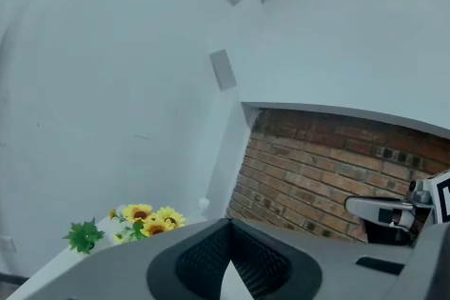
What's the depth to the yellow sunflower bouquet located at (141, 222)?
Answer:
Approximately 310mm
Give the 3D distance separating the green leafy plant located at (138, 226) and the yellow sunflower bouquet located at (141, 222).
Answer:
Approximately 13mm
